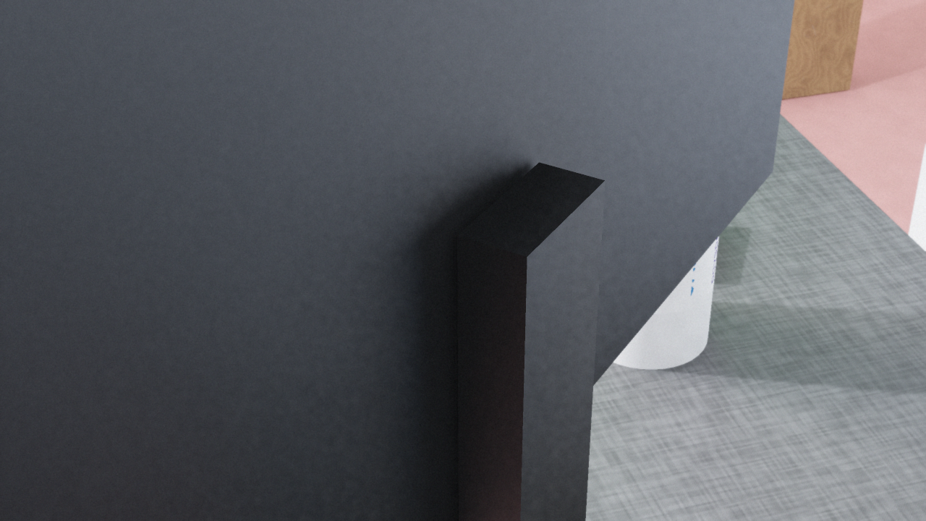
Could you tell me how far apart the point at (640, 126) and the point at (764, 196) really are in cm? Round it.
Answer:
Approximately 48 cm.
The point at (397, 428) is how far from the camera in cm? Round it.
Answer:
Approximately 47 cm.
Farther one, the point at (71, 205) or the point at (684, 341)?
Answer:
The point at (684, 341).
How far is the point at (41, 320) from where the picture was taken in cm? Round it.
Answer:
Approximately 31 cm.
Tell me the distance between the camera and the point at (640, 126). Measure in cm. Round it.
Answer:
Approximately 59 cm.
